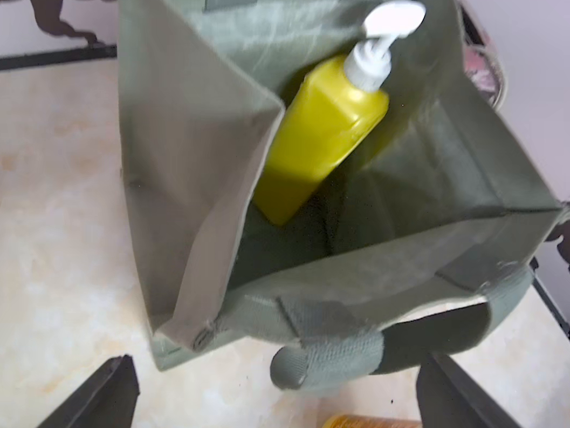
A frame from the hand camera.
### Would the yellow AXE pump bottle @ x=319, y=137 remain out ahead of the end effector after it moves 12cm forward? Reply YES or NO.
YES

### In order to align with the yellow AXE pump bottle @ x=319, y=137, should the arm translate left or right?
right

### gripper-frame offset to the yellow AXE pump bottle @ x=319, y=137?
4.1cm right, 3.3cm down, 24.5cm forward

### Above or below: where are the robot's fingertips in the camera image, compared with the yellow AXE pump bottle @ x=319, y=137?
below

